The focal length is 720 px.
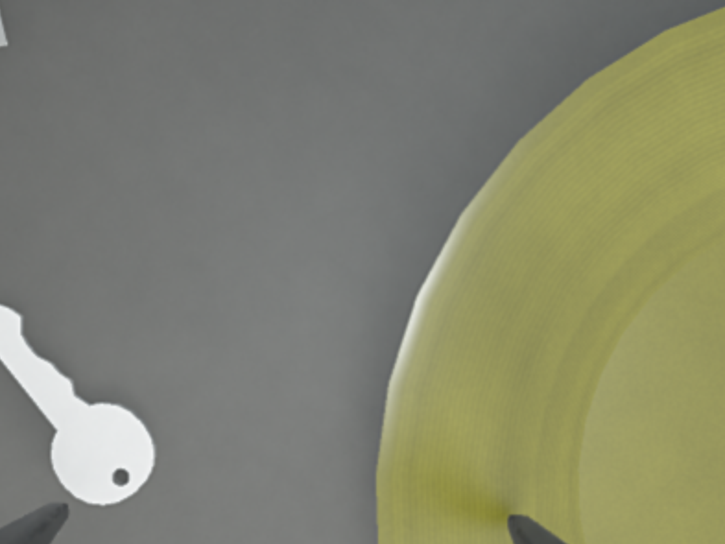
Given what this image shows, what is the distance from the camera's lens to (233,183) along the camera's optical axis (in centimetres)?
15.2

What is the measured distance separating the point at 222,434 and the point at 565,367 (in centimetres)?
7.3

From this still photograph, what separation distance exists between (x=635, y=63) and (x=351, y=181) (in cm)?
6.0

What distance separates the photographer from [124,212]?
150mm

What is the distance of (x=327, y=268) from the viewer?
0.153 meters

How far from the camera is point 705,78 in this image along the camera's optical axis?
144 millimetres

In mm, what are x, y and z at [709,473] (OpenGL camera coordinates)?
(74, -43, -155)

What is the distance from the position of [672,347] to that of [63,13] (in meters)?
0.146

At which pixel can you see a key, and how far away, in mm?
[76,419], 147 mm

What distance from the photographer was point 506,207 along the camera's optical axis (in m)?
0.140

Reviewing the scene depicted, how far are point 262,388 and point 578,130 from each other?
0.083 meters

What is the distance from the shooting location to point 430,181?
0.506 feet

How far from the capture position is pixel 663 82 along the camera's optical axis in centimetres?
14.3

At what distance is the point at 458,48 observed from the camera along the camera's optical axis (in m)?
0.154

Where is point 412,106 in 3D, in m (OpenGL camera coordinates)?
(0.011, 0.035, -0.154)
